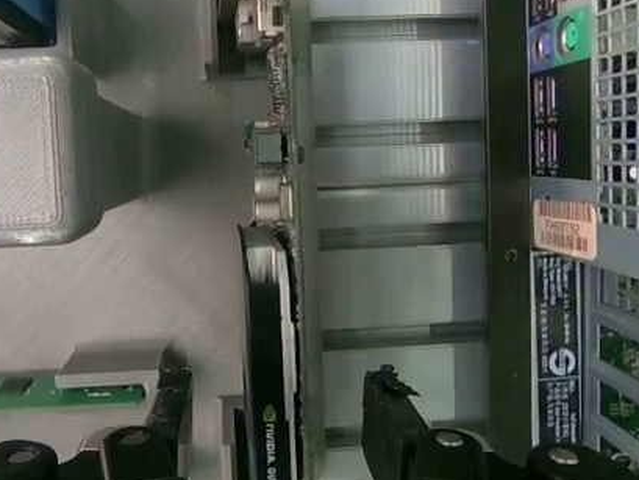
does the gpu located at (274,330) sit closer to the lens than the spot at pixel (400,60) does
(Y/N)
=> Y.
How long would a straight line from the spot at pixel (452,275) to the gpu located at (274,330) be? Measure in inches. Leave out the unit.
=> 4.5
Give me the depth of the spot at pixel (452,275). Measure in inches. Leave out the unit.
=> 9.8
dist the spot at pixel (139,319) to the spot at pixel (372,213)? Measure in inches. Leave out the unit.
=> 3.9
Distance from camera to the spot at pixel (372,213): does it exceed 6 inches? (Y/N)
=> Y.
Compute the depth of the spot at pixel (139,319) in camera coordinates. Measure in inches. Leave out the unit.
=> 9.1
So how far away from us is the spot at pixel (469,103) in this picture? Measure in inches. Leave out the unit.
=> 9.5
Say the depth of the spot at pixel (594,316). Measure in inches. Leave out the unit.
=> 9.2
